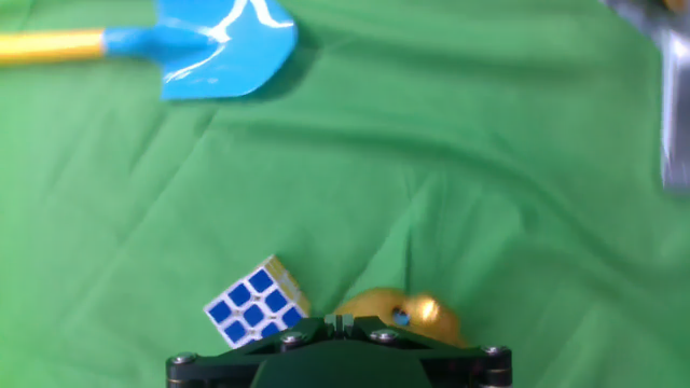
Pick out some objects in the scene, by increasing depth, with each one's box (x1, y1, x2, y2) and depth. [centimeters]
rubik's cube: [204, 255, 310, 349]; 35.2 cm
blue toy shovel: [0, 0, 296, 99]; 40.5 cm
shiny gold object: [0, 29, 105, 65]; 40.6 cm

